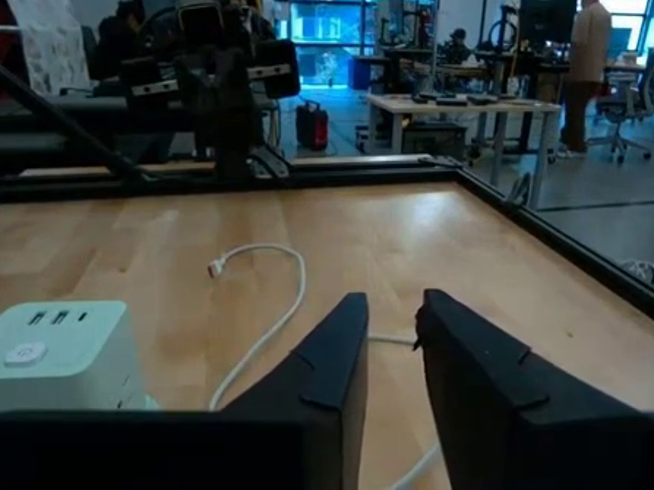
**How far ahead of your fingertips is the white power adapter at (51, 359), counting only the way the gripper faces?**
About 8.9 cm.

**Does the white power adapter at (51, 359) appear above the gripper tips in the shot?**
No.

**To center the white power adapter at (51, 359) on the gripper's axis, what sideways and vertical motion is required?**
Left 14.9 cm, then down 8.1 cm.

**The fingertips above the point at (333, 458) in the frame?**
Yes.

